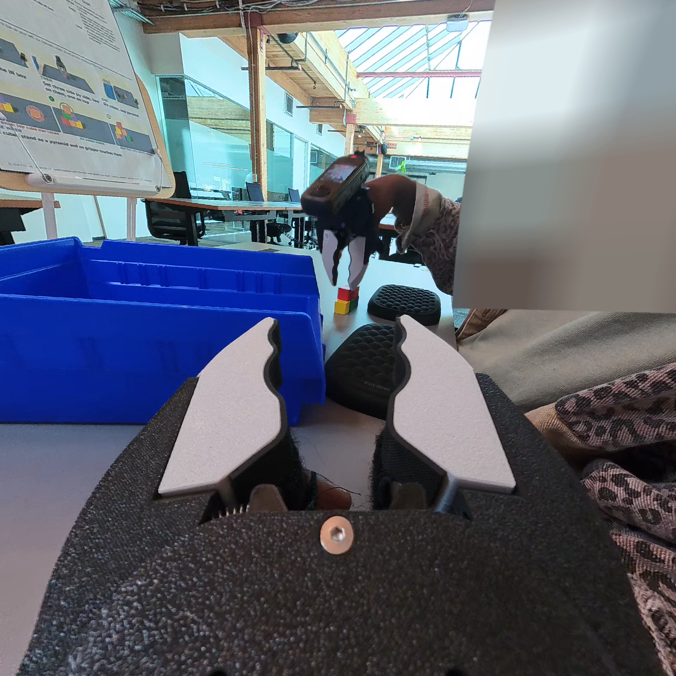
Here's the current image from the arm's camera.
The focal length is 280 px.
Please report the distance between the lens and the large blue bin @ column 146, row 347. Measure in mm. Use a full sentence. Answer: The distance between the lens and the large blue bin @ column 146, row 347 is 178 mm.
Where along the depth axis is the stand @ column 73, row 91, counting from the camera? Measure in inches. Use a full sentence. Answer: From where the picture was taken, the stand @ column 73, row 91 is about 18.0 in away.
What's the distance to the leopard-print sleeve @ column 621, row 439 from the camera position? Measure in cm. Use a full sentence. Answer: The camera is separated from the leopard-print sleeve @ column 621, row 439 by 16.8 cm.
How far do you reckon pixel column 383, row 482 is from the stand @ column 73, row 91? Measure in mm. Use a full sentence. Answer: The actual distance between pixel column 383, row 482 and the stand @ column 73, row 91 is close to 722 mm.
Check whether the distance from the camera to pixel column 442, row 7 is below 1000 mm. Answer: no
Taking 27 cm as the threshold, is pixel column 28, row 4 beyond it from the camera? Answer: yes
